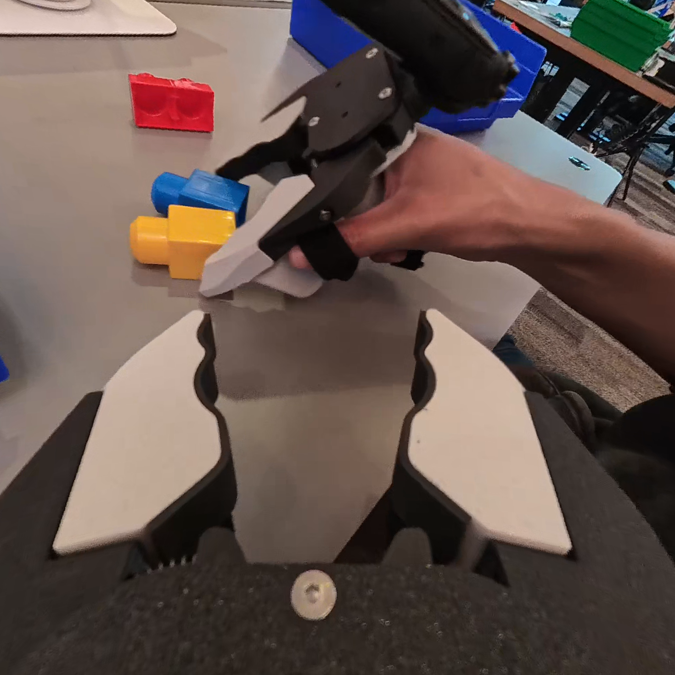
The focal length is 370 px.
Pick the nearer of point [599, 323] and point [113, 362].
point [113, 362]

Estimate how far from the lens point [140, 131] is.
around 0.297 metres

Could you estimate how far point [531, 332] is from the camera?
around 1.500 metres

Tell me if point [199, 498] is beyond 0.12 metres from the camera.
no

